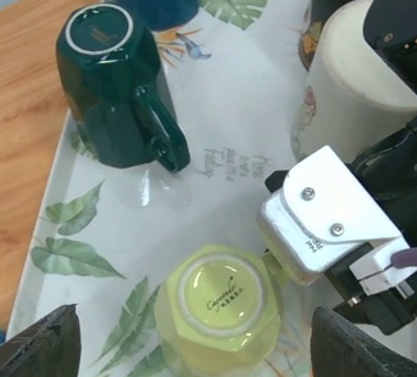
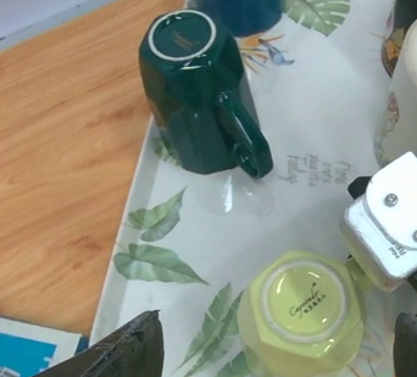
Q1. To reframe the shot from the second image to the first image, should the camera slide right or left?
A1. Right

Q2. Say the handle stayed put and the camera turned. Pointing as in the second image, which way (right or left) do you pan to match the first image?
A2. Right

